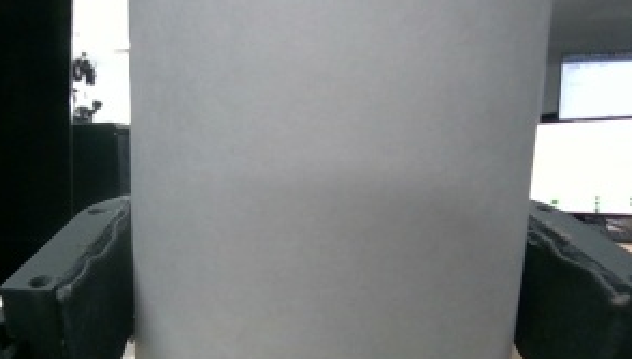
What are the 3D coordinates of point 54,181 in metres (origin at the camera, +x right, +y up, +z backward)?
(-0.759, -0.006, -1.296)

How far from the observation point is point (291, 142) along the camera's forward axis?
54 mm

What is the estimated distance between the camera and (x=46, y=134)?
50.58 inches

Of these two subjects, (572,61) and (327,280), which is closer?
(327,280)

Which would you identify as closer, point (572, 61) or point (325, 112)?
point (325, 112)

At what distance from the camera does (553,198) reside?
185.2 centimetres

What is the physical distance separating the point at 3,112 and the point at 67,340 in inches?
59.95

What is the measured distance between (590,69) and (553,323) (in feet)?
15.320

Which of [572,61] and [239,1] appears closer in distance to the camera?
[239,1]

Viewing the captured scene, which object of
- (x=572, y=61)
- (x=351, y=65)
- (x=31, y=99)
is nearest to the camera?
(x=351, y=65)

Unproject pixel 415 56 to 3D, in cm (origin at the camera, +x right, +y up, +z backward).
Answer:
(1.1, 1.4, -5.4)

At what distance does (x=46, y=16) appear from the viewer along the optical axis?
1.265 meters

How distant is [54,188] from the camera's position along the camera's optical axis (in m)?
1.298

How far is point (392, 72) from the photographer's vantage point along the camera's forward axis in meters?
0.054

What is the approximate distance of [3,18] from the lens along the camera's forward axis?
1271 mm

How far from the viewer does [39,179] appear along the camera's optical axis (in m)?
1.298

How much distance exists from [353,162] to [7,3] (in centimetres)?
158.0

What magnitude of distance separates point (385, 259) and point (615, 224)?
203.5 centimetres

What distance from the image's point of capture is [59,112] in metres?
1.278

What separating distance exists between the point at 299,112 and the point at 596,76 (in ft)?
15.413

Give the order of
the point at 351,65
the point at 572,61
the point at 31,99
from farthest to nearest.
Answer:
the point at 572,61 → the point at 31,99 → the point at 351,65

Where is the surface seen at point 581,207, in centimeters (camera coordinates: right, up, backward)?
(98.2, -10.6, -181.6)

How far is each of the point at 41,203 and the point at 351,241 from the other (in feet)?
4.888
